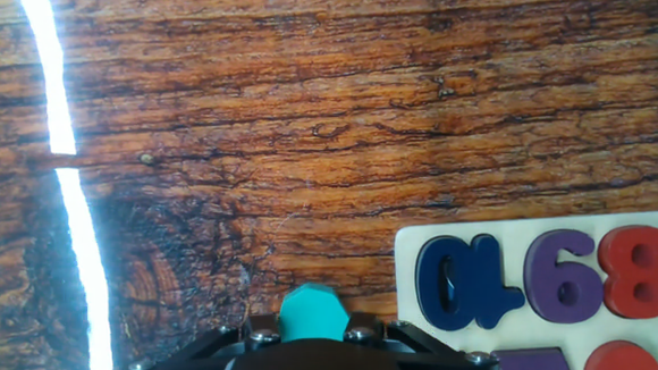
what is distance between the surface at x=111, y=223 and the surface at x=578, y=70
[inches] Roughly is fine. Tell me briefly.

~10 inches

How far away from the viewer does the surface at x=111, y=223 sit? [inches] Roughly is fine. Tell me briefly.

Close to 11 inches.

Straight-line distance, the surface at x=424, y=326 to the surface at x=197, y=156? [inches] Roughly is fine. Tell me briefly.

Around 6 inches, point to point.

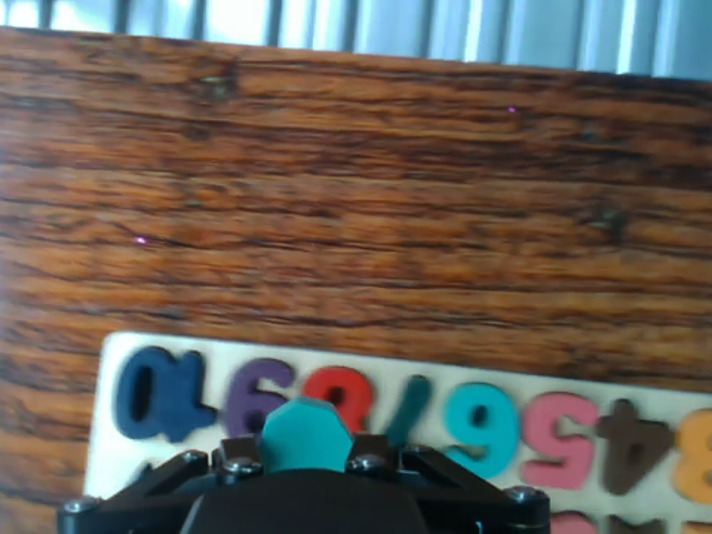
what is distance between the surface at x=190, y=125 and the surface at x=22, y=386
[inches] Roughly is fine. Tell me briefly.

~6 inches

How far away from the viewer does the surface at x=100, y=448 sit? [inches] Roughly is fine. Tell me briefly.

Close to 13 inches.

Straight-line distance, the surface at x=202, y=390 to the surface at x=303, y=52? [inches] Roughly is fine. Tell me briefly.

Around 7 inches, point to point.

